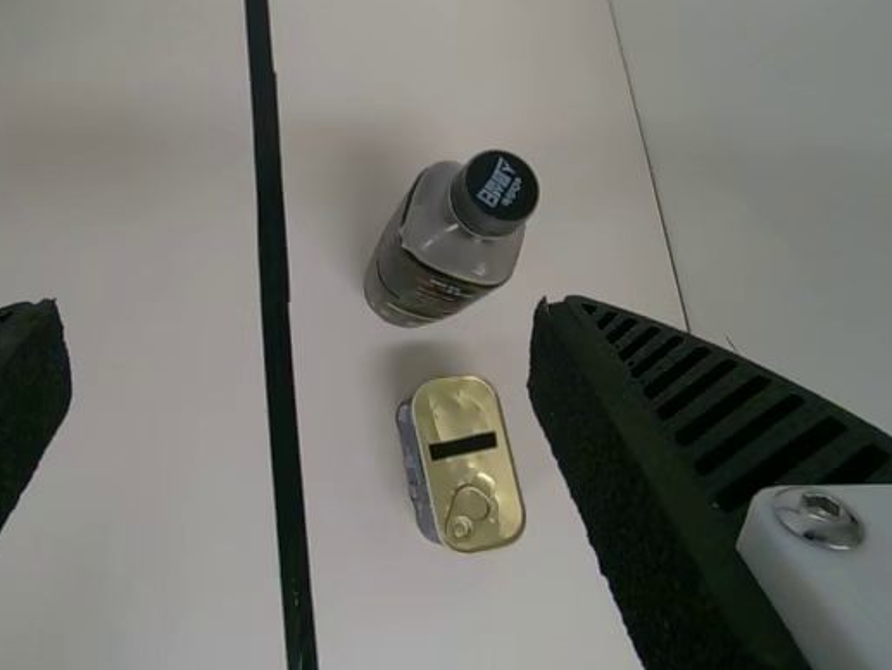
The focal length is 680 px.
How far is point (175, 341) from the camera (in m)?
0.432
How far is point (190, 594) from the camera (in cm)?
38.9
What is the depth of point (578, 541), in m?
0.444
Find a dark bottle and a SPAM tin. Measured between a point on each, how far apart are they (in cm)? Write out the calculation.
Dark bottle: pixel (433, 266), depth ≈ 35.6 cm
SPAM tin: pixel (468, 465), depth ≈ 40.0 cm
Gap across the image ≈ 12.0 cm
Depth gap = 40.0 - 35.6 = 4.4 cm
Straight-line distance = √(gap across the image² + depth gap²) = √(12.0² + 4.4²) = 12.8 cm
